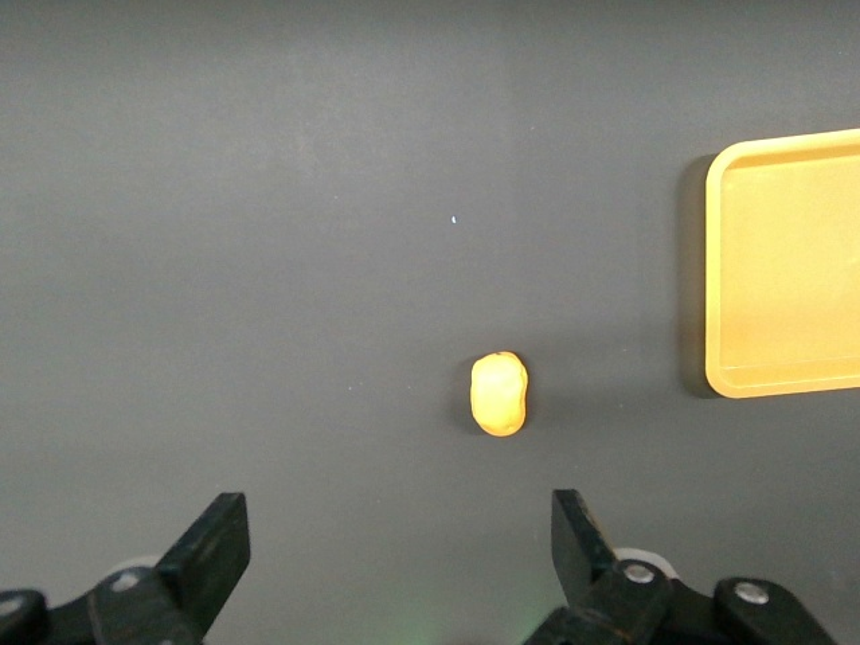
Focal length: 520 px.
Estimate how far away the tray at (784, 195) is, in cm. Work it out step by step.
True span: about 26.2 cm
Edges: (782, 139), (782, 393)
Span in the image = 393 - 139 = 254 px
Depth = focal length * true span / span in the image = 520 * 26.2 / 254 = 53.6 cm
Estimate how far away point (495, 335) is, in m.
0.58
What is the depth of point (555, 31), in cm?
51.0
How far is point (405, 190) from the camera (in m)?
0.55
